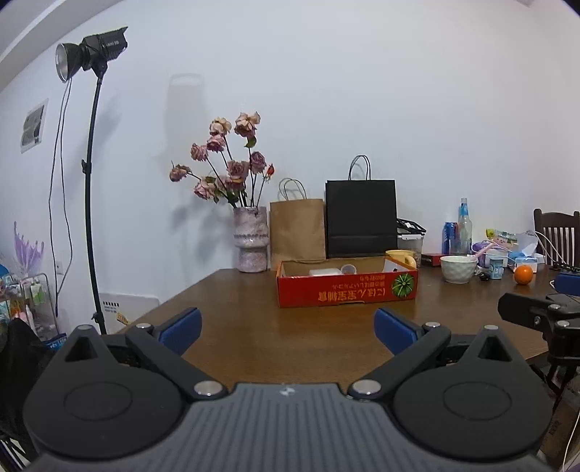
Operator: Depth ordering question: the light stand at (x=87, y=183) in front of the point at (x=192, y=162) relative to the camera?
Robot: yes
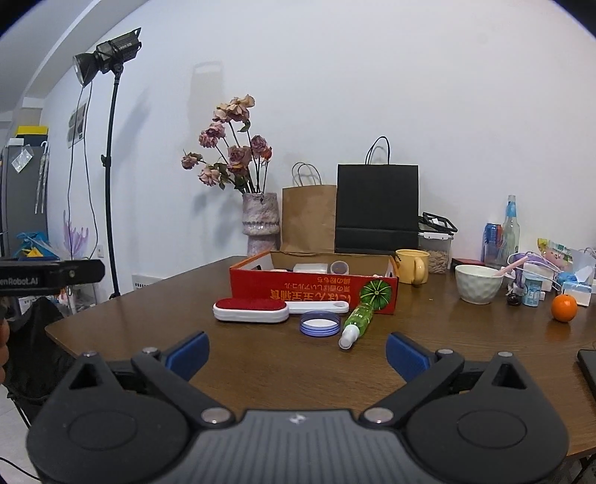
Operator: Depth ordering question: the point at (x=388, y=141) in front of the red box at (x=312, y=290) relative to the camera?
Robot: no
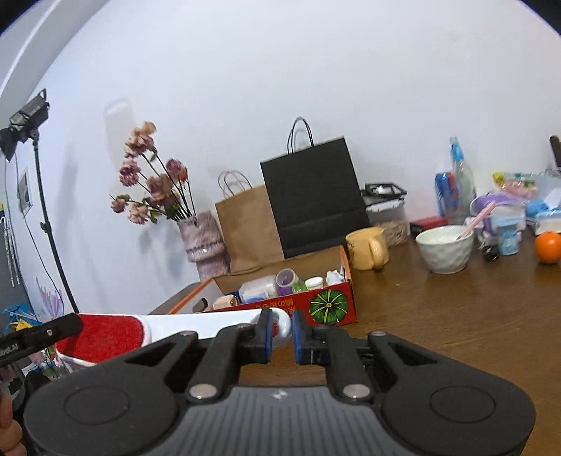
Operator: Depth ordering question: the red box at (x=325, y=303) in front of the point at (x=218, y=272) relative to the camera?
Robot: yes
